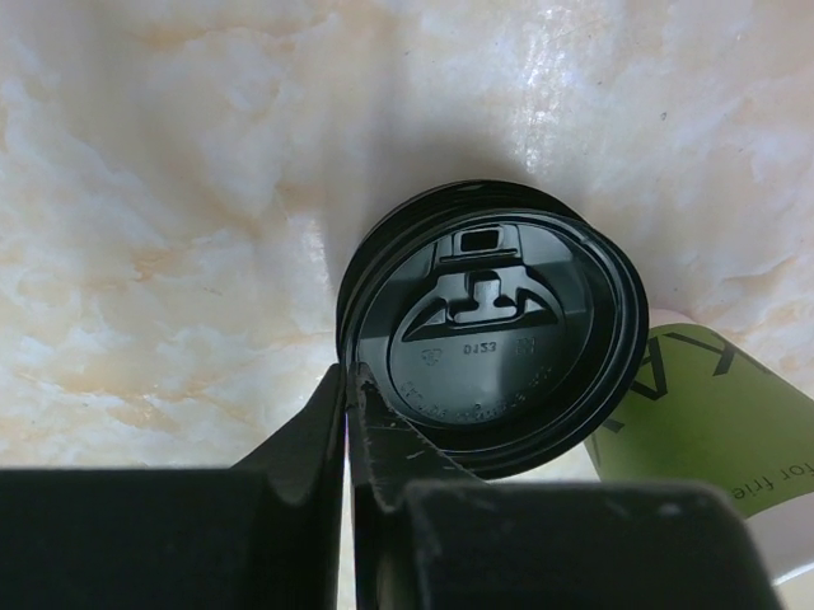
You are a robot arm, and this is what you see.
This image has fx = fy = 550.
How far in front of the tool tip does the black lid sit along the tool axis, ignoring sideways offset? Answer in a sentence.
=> The remaining forward travel before the fingers are even with the black lid is 1.0 in.
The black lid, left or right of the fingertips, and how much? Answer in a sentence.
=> To be in line with the black lid, the fingertips should slide 1.8 in right.
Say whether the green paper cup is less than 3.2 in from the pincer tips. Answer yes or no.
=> No
